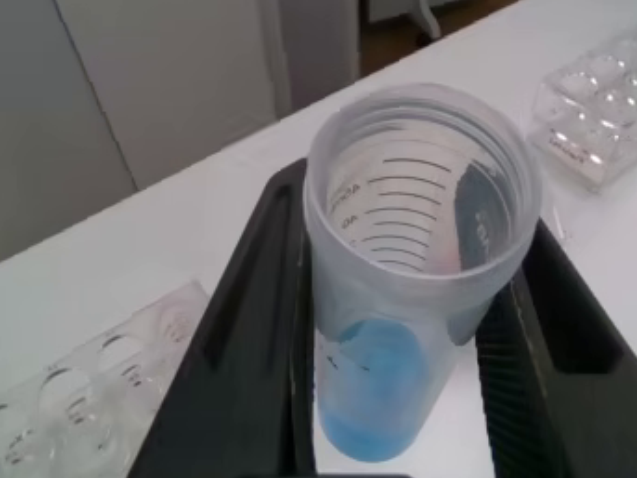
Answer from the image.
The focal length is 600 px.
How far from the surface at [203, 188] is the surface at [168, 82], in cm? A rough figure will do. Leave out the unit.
74
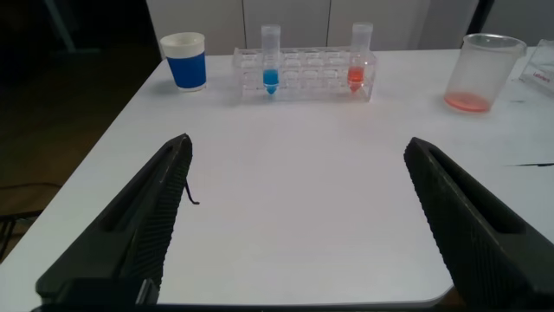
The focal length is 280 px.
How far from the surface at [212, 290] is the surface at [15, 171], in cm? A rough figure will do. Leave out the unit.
190
